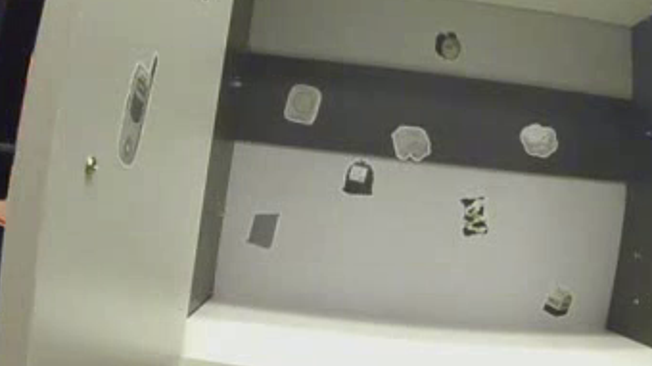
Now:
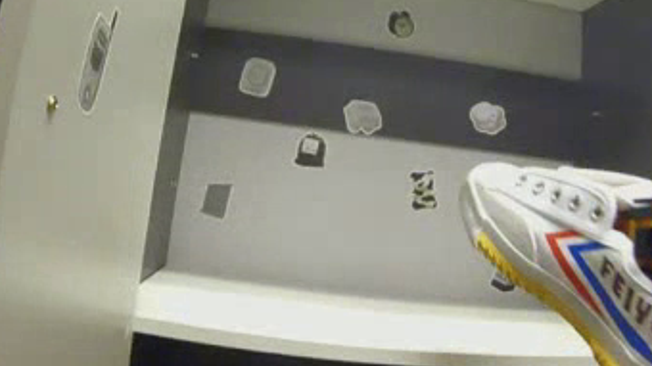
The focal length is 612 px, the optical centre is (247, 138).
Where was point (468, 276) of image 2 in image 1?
[521, 302]
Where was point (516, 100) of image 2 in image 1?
[567, 121]
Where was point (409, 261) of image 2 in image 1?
[461, 288]
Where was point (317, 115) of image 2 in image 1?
[365, 142]
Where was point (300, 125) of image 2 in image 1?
[347, 152]
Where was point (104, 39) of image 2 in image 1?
[143, 88]
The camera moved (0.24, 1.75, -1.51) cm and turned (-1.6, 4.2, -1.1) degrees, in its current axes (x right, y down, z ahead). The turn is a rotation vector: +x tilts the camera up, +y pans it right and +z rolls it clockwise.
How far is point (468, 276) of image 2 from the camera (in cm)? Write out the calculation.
Same point in image 1: (521, 302)
Lens distortion: too large to triangulate
Estimated depth ~ 74.5 cm
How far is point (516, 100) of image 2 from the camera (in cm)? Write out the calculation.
Same point in image 1: (567, 121)
Lens distortion: too large to triangulate
Estimated depth ~ 74.7 cm
